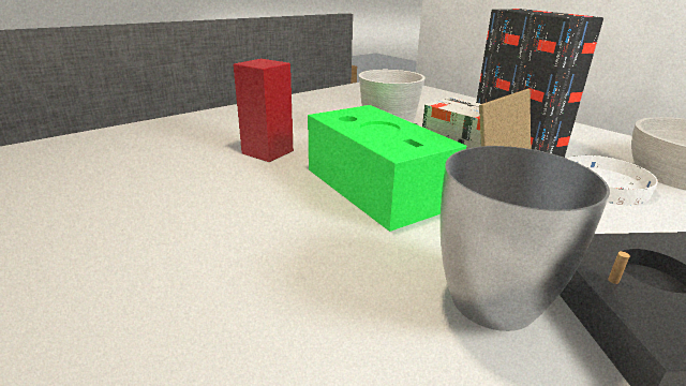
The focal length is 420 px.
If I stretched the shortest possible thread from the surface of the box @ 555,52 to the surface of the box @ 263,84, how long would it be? 24 cm
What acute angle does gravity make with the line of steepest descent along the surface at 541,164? 1 deg
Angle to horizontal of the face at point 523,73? 90 deg
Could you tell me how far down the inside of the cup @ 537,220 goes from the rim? 9 cm
